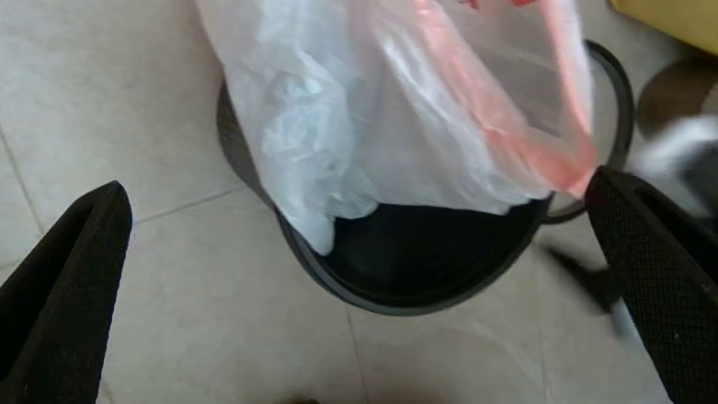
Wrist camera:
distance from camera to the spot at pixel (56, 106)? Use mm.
Close to 559 millimeters.
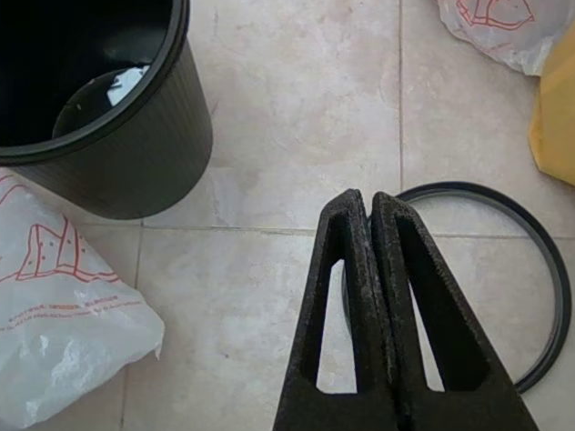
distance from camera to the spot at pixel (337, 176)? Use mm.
Close to 690 millimeters.
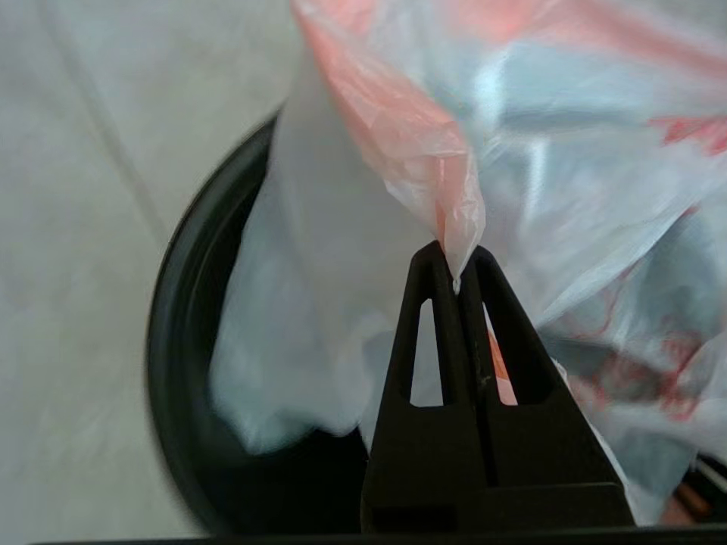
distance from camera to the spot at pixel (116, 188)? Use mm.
Close to 421 millimeters.
